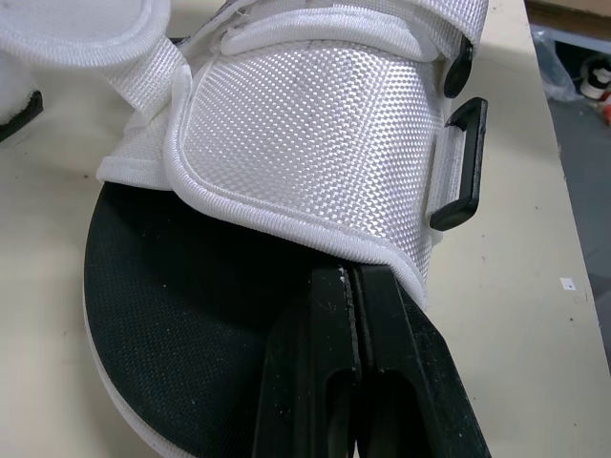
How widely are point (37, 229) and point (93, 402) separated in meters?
0.065

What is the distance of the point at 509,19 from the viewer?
246mm

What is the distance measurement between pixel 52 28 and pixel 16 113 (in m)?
0.087

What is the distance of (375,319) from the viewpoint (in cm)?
6.3

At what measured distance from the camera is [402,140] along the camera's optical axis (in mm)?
93

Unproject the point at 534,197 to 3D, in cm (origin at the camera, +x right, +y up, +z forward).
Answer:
(9.6, 1.3, 15.8)

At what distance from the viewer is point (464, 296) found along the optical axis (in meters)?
0.128

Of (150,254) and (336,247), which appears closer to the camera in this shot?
(336,247)

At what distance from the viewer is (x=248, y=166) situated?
0.277ft

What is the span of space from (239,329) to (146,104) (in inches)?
2.74

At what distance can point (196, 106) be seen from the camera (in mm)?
102

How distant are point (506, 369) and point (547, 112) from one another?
0.144 m

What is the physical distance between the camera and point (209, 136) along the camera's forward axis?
0.093 metres

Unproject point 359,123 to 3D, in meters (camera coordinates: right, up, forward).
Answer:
(0.012, 0.025, 0.089)

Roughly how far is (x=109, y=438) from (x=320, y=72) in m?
0.102

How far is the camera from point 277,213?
0.078 meters

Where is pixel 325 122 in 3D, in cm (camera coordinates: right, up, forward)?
(0.4, 2.5, 8.8)

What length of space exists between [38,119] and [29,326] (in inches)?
3.74

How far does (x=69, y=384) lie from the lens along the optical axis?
0.096 m
